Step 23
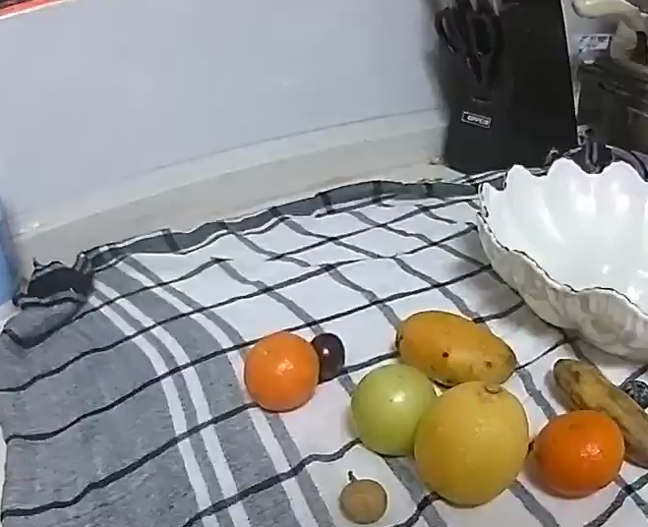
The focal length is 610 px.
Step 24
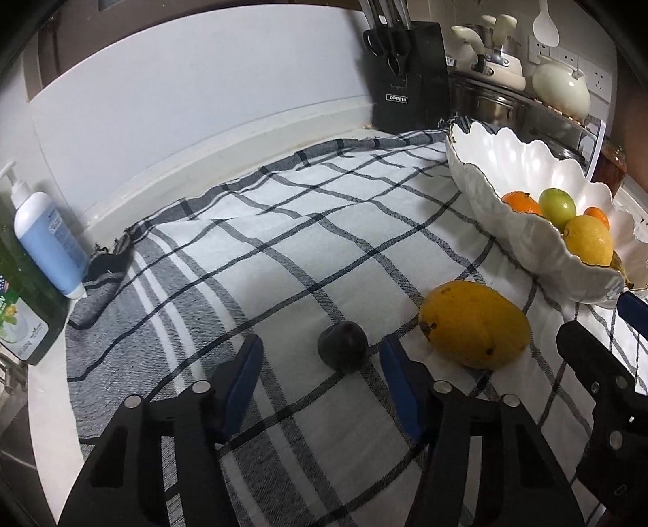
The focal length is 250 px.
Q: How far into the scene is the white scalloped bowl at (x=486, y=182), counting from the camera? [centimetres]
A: 13.2 centimetres
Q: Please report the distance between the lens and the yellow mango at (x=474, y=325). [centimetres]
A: 10.7 centimetres
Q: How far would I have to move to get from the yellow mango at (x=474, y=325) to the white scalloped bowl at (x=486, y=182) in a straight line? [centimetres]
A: 9.6 centimetres
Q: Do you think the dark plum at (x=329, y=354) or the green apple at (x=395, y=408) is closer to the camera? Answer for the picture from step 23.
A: The green apple
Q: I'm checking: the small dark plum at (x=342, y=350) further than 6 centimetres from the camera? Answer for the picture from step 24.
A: Yes
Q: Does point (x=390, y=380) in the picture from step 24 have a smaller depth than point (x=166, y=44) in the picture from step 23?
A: Yes
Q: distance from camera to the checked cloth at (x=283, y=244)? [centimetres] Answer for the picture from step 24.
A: 20.5 centimetres
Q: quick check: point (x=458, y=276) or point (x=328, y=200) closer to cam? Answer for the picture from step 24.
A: Point (x=458, y=276)
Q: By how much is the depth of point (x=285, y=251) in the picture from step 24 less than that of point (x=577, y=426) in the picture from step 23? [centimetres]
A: 8.0 centimetres
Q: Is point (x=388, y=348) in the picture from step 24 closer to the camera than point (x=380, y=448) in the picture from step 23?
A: Yes
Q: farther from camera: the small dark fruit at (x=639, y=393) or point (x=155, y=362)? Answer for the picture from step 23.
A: Point (x=155, y=362)
